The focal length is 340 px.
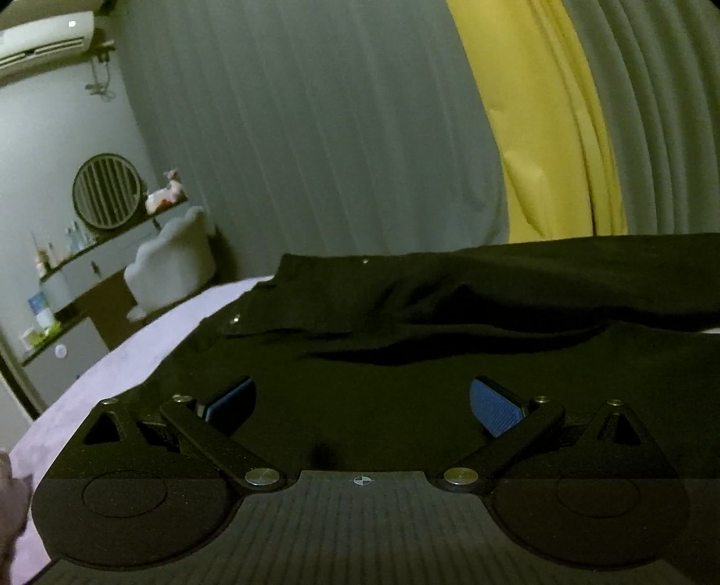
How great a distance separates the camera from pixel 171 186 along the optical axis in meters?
1.76

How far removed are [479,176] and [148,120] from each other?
6.482ft

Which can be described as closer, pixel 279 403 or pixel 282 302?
pixel 279 403

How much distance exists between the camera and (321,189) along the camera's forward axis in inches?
46.17

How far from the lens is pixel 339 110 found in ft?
3.18

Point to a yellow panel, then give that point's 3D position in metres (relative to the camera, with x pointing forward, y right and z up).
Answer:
(540, 135), at (0.669, 0.452, 0.413)

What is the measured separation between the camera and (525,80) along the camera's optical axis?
62.2 cm

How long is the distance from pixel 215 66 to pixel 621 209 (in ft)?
5.32

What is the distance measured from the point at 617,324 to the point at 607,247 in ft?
0.47

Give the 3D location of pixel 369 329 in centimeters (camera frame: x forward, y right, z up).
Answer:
(30.6, 1.2, -2.3)

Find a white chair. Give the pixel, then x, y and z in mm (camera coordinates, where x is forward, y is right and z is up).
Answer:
(171,265), at (1356, -821, 172)

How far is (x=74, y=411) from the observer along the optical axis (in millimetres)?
360

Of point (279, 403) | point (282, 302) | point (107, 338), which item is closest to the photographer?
point (279, 403)

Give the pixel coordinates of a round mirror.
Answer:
[107, 191]

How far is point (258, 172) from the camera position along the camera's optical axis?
51.30 inches

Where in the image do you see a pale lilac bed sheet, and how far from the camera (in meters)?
(134, 360), 0.454 meters

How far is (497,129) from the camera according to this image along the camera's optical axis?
2.375ft

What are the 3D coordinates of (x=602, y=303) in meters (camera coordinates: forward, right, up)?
(0.212, 0.190, 0.000)

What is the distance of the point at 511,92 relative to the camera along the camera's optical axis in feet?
2.15

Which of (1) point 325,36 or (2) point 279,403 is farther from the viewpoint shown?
(1) point 325,36

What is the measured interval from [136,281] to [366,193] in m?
1.08
